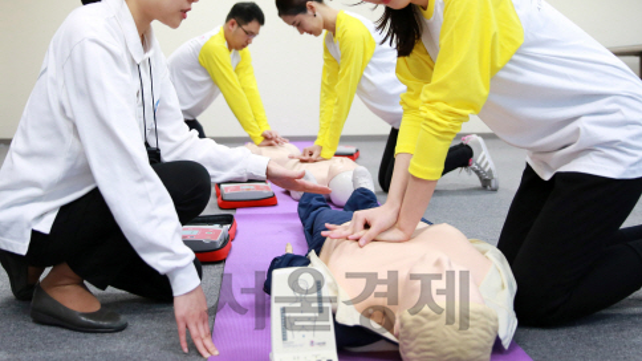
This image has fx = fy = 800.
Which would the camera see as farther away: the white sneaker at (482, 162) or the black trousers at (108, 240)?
the white sneaker
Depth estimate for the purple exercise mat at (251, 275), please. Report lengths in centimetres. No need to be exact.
198 centimetres
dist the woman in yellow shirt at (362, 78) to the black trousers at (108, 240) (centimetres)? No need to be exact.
176 centimetres
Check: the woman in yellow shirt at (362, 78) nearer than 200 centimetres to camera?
no
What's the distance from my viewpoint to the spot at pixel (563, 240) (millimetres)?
1660 millimetres
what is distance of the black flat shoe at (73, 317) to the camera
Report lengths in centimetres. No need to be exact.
164 centimetres
